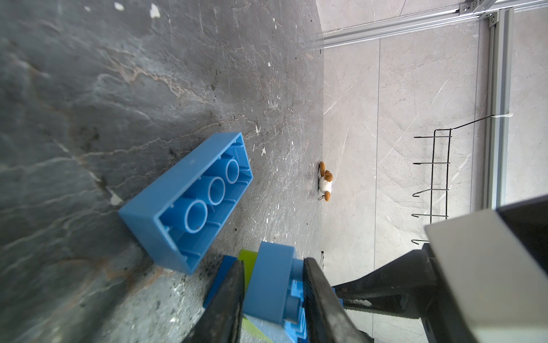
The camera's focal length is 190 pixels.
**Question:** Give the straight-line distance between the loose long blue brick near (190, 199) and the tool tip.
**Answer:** about 2.1 inches

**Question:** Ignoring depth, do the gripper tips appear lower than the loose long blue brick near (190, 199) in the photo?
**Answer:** yes

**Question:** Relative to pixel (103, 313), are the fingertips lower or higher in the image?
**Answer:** higher

